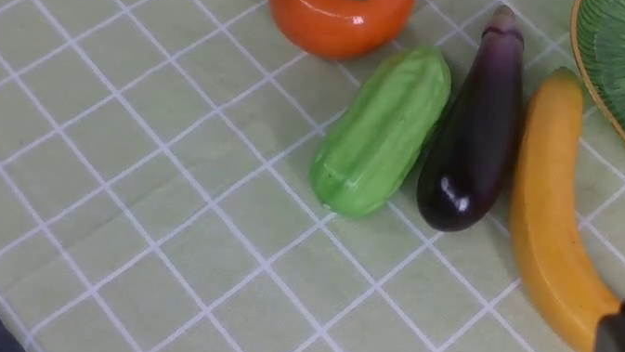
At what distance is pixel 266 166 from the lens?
0.491 metres

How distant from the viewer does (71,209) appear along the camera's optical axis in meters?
0.475

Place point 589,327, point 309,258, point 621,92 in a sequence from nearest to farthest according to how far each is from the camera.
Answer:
point 589,327
point 309,258
point 621,92

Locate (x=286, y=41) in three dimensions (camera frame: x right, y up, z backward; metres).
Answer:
(-0.016, 0.085, -0.533)

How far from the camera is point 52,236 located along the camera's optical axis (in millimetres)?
468

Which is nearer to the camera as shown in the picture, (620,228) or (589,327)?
(589,327)

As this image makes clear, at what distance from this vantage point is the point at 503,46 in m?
0.497

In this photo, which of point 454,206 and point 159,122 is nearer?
point 454,206

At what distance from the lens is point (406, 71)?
0.472 meters

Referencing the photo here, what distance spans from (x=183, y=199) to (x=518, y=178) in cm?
18.9

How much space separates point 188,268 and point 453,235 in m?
0.149

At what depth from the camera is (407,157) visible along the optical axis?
1.510 feet

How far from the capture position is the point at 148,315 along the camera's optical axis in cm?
44.9

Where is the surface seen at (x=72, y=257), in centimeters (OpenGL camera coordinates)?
(-13.0, -4.4, -46.3)

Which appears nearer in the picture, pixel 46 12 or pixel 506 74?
pixel 506 74

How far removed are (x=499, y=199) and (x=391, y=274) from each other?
0.080 meters

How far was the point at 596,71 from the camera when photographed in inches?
20.12

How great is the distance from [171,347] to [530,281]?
19.2 centimetres

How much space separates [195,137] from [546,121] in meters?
0.203

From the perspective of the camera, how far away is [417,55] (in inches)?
18.95

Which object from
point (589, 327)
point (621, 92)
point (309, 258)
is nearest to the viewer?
point (589, 327)

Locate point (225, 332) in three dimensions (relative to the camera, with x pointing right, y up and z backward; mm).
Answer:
(-46, -83, -446)

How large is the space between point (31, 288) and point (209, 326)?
9.8 centimetres
